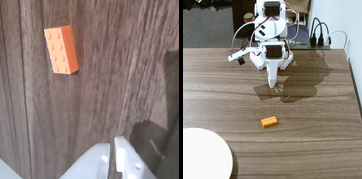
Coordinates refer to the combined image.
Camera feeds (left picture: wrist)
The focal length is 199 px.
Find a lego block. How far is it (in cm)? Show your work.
Pixel: (61, 49)
Endpoints: (57, 26), (65, 74)
Size in pixels = √((65 − 57)² + (74 − 26)²) = 49 px
Real size ≈ 3.4 cm
Distance from the camera = focal length × real size / size in pixels = 199 × 3.4 / 49 = 13.8 cm
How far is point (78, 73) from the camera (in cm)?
15.5
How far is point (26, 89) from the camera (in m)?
0.206
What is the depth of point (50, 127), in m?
0.201
